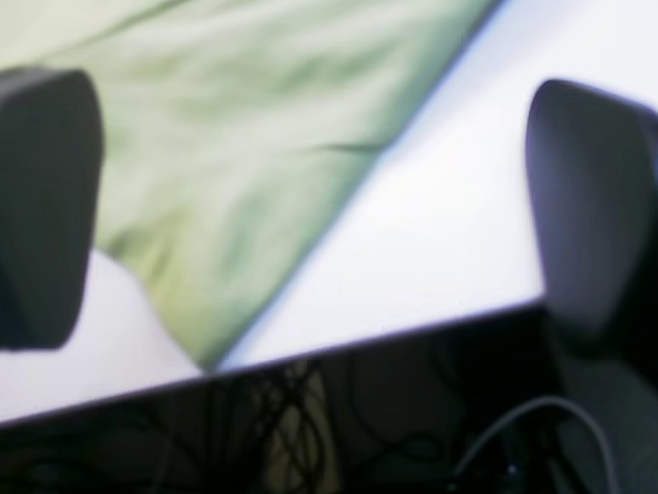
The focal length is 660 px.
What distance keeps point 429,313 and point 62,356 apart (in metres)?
0.116

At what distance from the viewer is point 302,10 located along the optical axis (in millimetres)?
170

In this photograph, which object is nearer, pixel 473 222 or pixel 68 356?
pixel 473 222

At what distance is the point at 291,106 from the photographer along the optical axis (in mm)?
169

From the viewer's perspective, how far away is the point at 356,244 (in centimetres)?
15.7

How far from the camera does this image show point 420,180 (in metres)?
0.152

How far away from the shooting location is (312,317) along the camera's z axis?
0.160 meters

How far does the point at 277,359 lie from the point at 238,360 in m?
0.011

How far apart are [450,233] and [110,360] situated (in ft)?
0.344

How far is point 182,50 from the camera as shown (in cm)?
18.9

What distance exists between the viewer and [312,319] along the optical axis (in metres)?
0.160

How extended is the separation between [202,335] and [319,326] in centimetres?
3.2

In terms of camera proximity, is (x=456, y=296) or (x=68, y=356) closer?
(x=456, y=296)

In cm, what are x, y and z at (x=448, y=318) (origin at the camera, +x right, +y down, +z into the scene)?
(2.5, 1.5, 14.5)

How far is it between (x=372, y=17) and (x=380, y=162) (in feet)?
0.120

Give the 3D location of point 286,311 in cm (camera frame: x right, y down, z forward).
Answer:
(-1.0, 1.5, 16.3)

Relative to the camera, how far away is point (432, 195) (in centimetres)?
15.0

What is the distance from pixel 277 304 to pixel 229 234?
0.073 feet

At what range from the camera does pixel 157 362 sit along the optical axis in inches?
7.16

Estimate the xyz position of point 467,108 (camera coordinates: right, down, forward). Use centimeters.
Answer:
(3.2, -3.2, 15.0)
